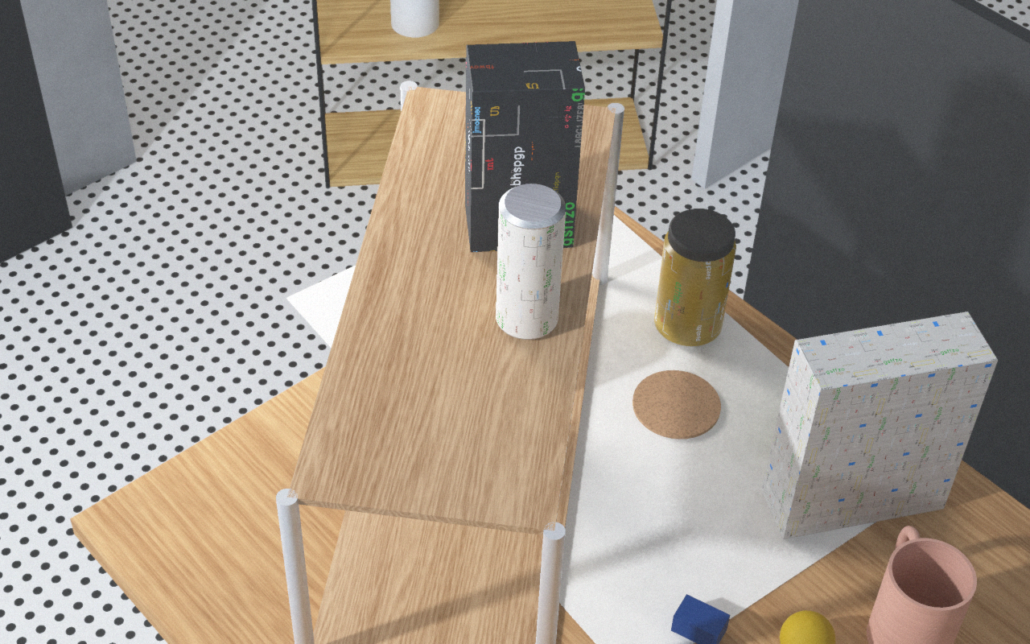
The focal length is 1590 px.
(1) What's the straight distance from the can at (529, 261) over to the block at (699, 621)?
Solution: 37 centimetres
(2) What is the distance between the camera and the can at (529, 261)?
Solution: 127 centimetres
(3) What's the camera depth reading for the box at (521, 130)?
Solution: 131 centimetres
